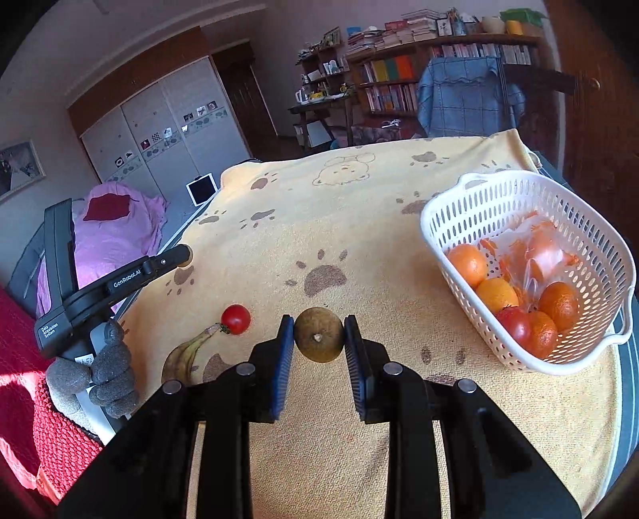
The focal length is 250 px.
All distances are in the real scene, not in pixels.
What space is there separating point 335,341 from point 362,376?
34 mm

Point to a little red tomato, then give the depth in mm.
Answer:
(235, 319), 217 mm

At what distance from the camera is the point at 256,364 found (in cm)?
8.7

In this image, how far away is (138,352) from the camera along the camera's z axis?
0.805 ft

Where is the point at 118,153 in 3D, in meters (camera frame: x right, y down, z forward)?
(-2.951, -1.605, 2.495)

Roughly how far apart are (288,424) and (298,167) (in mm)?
450

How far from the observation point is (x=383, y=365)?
8.2 centimetres

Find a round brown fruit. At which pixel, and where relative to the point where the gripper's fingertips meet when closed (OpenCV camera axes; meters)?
(318,334), offset (0.000, -0.003, -0.019)

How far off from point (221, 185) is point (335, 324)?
0.54 m

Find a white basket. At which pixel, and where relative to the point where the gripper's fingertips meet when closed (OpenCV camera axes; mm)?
(459, 207), offset (119, -82, 49)

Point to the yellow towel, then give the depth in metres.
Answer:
[359,240], 0.268 metres

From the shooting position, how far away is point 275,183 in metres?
0.46

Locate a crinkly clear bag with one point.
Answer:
(535, 251)

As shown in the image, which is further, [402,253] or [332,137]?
[332,137]

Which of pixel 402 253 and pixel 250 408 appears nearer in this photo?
pixel 250 408

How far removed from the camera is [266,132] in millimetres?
4880

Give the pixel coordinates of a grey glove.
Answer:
(93, 377)

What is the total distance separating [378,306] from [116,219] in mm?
1956

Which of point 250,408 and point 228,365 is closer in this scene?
point 250,408

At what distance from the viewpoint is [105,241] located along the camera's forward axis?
1.00m

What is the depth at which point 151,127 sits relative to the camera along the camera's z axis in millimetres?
2581

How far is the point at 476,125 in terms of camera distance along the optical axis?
876 mm

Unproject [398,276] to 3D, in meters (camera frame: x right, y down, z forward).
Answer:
(0.076, 0.014, 0.219)
